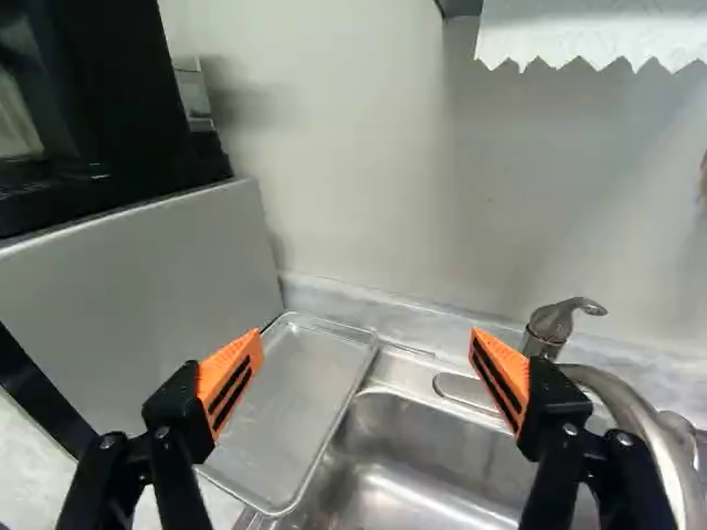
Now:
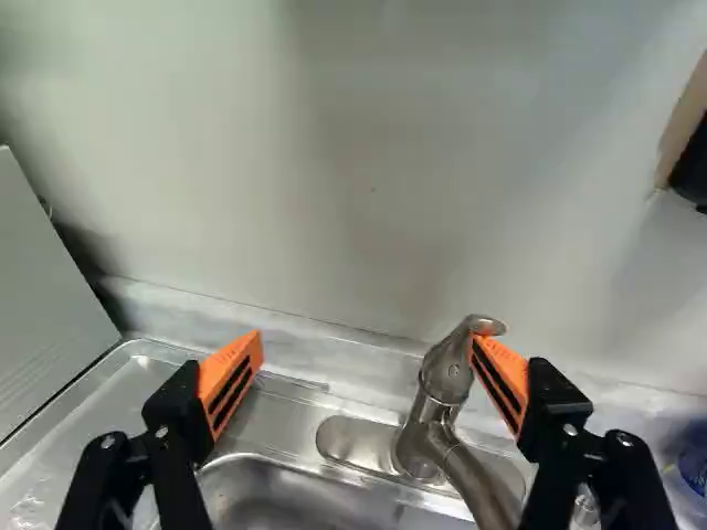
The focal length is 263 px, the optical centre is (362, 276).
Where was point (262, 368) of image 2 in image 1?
[382, 337]
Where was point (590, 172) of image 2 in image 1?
[650, 187]
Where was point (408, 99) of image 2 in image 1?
[519, 145]
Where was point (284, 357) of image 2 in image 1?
[399, 330]
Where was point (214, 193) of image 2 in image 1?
[371, 208]
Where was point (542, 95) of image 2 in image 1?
[613, 140]
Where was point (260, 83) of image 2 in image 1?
[420, 139]
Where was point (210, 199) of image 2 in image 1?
[367, 211]
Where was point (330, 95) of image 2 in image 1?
[466, 145]
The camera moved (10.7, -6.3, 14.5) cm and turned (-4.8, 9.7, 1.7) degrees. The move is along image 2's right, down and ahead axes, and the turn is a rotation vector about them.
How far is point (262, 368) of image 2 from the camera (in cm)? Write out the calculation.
In image 1: (382, 337)
Lens distortion: small
With the camera's turn undone = (382, 337) rotated by (4.8, -9.7, -1.7) degrees = (339, 314)
Shift in x = 339 - 262 = 77 px
Pixels from centre = 339 - 362 = -23 px
Depth = (focal length * move right - pixels from centre * move ahead) / shift = (263 * 10.7 - (-23) * 14.5) / 77 = (2814.1 - (-333.5)) / 77 = 3147.6 / 77 = 40.9 cm
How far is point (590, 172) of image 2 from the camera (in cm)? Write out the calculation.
In image 1: (650, 187)
Lens distortion: too large to triangulate
Depth: about 21.9 cm
